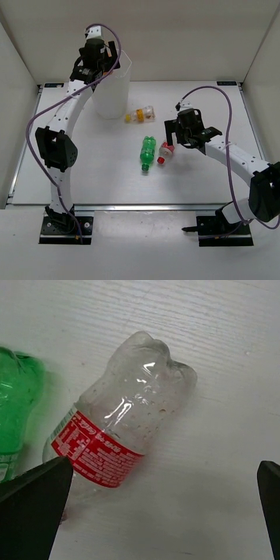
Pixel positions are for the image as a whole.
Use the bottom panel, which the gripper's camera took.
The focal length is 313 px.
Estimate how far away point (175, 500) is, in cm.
26.4
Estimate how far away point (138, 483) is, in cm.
26.2
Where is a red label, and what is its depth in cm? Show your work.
Location: (97, 452)
Edges: (62, 430), (126, 474)
Size in the image = sqrt((126 - 62)^2 + (474 - 430)^2) = 78 px
True size: about 5.2 cm
Depth = focal length * true size / size in the image = 313 * 5.2 / 78 = 20.9 cm
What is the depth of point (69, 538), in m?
0.266
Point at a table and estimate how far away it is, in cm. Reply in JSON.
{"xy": [161, 541], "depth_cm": 26.7}
